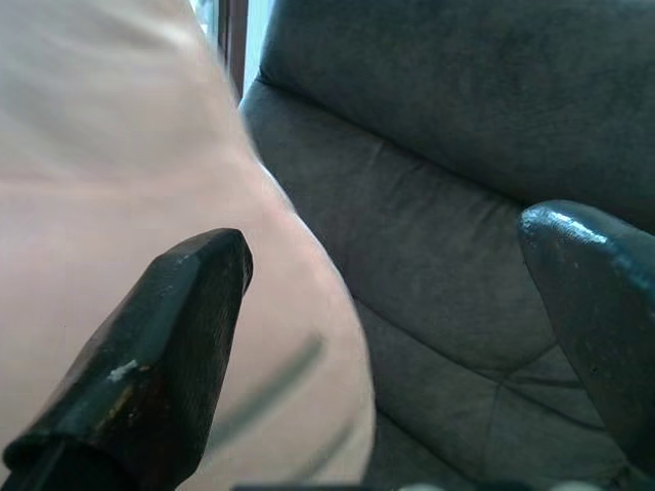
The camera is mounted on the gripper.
[request] Can you tell how far the surface at (441, 298) is from the camera? I need it in cm.
[reply] 46.5
[request] How far is the surface at (620, 282) from the surface at (398, 297)? I need it in cm.
[reply] 42.8
[request] Which is at less depth: the surface at (642, 172) or the surface at (424, 178)?
[reply] surface at (642, 172)
